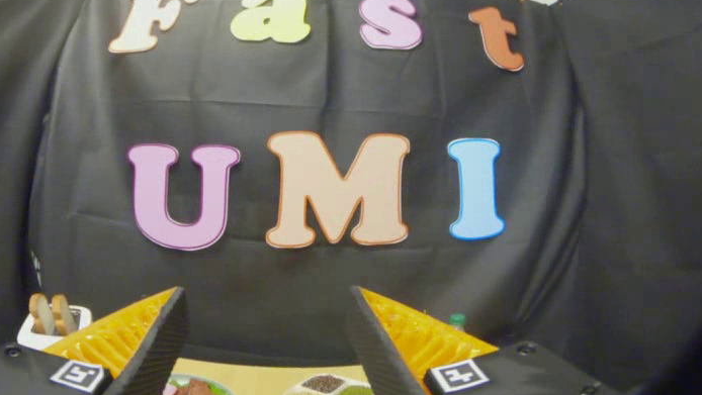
### distance from camera to pixel [336, 207], in inches?
31.5in, roughly.

### camera to pixel [68, 93] distance pls
(in inches)
That's 26.8in.

### How far off is pixel [510, 180] from whoever took this picture, in inches?
Maybe 34.1in.

### i need the depth for pixel [343, 132]
(in inches)
32.5in from the camera.

### Range to pixel [28, 219], in inches?
The camera is 24.7in from pixel [28, 219].

### Estimate the camera's range to pixel [169, 71]. (in inches)
Looks like 30.1in.

### How much distance separates the camera from pixel [64, 76], in inches?
Depth: 26.6in.

